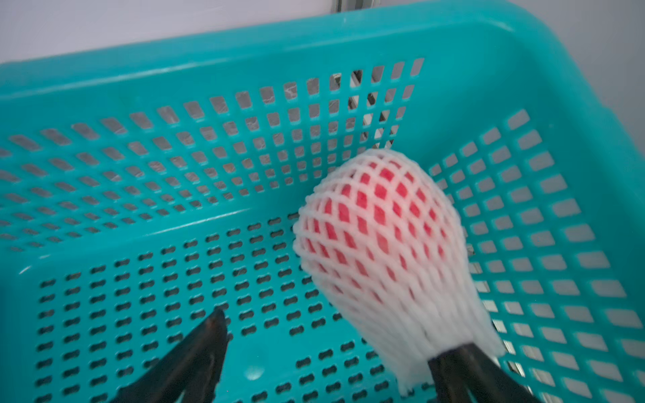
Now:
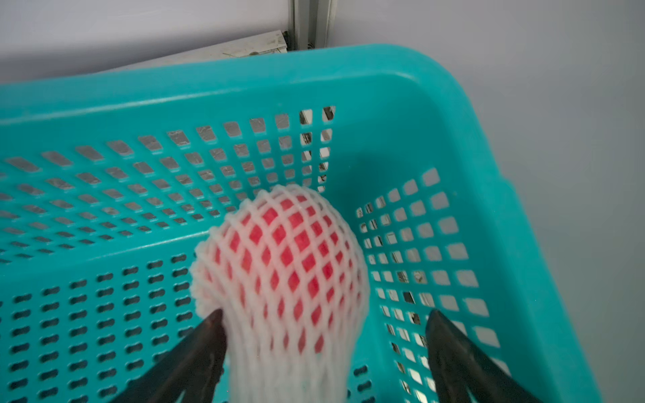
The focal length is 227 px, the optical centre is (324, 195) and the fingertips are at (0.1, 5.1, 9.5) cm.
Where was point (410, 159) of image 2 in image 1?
[493, 107]
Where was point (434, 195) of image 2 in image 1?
[521, 136]
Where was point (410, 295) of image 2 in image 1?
[490, 244]
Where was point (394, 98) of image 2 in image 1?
[481, 48]
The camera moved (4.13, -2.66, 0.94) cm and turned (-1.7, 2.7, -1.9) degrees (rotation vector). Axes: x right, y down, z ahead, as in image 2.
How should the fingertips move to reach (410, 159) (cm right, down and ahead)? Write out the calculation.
In image 1: (493, 107)
Lens distortion: small
Without the rotation = (493, 107) rotated by (1.7, -2.7, 1.9) degrees = (482, 108)
Disparity in x = 482 - 410 = 72 px
Pixels from centre = 482 - 324 = 158 px
Depth = (focal length * move right - pixels from centre * move ahead) / disparity = (227 * 4.13 - 158 * 0.94) / 72 = (937.51 - 148.52) / 72 = 788.99 / 72 = 11.0 cm
Right of the camera = (x - centre x) * depth / focal length = (410 - 324) * 11.0 / 227 = 4.2 cm
Down from the camera = (y - centre y) * depth / focal length = (159 - 195) * 11.0 / 227 = -1.7 cm
From the fingertips = (right, down, depth) - fingertips = (4.2, -1.7, 11.0) - (0.1, 5.1, 9.5) = (4.1, -6.8, 1.5) cm
Between the fingers? no
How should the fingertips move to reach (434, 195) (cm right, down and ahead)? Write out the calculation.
In image 1: (521, 136)
Lens distortion: small
Without the rotation = (521, 136) rotated by (1.7, -2.7, 1.9) degrees = (506, 137)
Disparity in x = 506 - 434 = 72 px
Pixels from centre = 506 - 324 = 182 px
Depth = (focal length * move right - pixels from centre * move ahead) / disparity = (227 * 4.13 - 182 * 0.94) / 72 = (937.51 - 171.08) / 72 = 766.43 / 72 = 10.6 cm
Right of the camera = (x - centre x) * depth / focal length = (434 - 324) * 10.6 / 227 = 5.1 cm
Down from the camera = (y - centre y) * depth / focal length = (195 - 195) * 10.6 / 227 = 0.0 cm
From the fingertips = (right, down, depth) - fingertips = (5.1, 0.0, 10.6) - (0.1, 5.1, 9.5) = (5.0, -5.1, 1.1) cm
Between the fingers? no
